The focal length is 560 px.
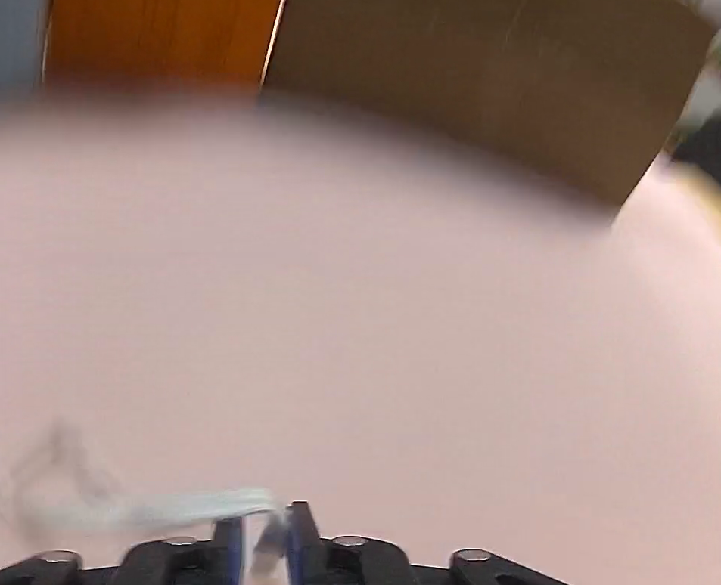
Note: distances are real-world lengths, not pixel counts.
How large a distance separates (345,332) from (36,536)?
0.203 meters

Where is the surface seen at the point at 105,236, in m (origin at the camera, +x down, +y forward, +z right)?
(-0.039, 0.331, -0.158)

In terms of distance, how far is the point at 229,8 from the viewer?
444 mm

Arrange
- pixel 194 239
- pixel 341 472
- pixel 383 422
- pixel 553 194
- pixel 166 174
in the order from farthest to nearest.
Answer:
pixel 553 194 > pixel 166 174 > pixel 194 239 > pixel 383 422 > pixel 341 472

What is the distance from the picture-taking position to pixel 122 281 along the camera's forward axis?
30.6cm

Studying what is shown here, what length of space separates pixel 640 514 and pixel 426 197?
12.28 inches

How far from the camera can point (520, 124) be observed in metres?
0.538

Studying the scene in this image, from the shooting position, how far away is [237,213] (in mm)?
390

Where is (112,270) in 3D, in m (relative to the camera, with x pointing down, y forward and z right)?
(-0.016, 0.310, -0.144)

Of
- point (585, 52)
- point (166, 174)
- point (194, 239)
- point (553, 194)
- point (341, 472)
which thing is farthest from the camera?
point (553, 194)

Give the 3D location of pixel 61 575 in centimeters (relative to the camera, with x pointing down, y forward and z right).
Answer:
(4.3, 7.0, -4.5)

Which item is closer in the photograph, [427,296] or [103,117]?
[427,296]

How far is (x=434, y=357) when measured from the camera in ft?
1.117

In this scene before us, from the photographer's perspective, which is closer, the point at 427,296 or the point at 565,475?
the point at 565,475

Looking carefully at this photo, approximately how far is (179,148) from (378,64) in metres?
0.197

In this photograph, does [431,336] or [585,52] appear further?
[585,52]

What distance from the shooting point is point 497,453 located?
29.9cm

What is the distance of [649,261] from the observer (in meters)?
0.595

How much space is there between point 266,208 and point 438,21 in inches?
9.56

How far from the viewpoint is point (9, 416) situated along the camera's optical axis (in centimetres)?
21.7

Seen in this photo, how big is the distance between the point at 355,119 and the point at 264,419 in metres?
0.355

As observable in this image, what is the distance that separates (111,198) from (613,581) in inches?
15.62

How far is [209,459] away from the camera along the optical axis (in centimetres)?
23.8
